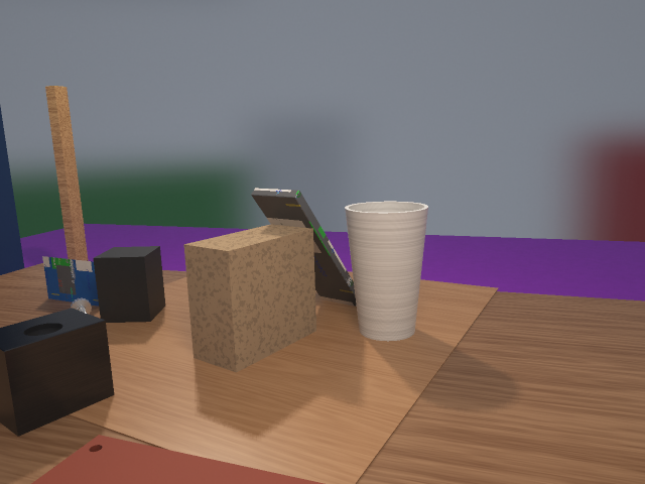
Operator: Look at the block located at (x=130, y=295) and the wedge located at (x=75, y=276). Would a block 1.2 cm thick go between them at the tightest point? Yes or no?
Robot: Yes
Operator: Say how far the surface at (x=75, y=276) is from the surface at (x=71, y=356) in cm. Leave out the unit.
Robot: 25.9
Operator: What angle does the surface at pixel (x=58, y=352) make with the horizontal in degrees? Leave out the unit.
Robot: 90
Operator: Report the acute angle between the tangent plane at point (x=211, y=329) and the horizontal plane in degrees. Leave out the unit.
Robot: 90
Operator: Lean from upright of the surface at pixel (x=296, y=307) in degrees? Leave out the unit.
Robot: 0
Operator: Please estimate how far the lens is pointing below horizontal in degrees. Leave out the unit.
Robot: 12
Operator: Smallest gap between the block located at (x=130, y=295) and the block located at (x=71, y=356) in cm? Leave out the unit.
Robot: 11.8
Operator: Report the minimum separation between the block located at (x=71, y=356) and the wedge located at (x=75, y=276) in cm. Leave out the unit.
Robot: 18.4
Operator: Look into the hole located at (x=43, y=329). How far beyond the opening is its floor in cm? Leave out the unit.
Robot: 0.3
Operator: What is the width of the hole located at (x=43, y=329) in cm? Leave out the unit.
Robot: 2.3
